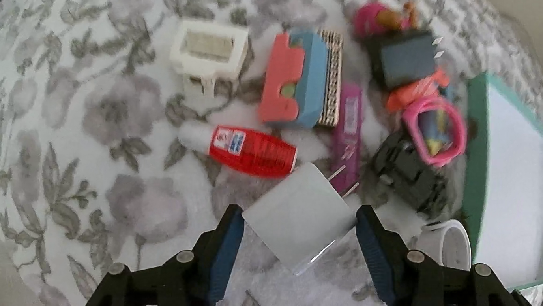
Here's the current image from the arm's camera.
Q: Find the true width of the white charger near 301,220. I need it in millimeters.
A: Approximately 41 millimeters.
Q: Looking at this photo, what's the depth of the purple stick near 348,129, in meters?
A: Approximately 0.166 meters.
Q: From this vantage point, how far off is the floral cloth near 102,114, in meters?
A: Approximately 0.138 meters.
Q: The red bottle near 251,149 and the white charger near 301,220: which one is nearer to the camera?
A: The white charger.
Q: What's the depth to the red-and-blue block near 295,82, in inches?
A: Approximately 5.8 inches.
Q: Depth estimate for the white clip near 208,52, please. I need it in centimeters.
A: Approximately 14.6 centimeters.
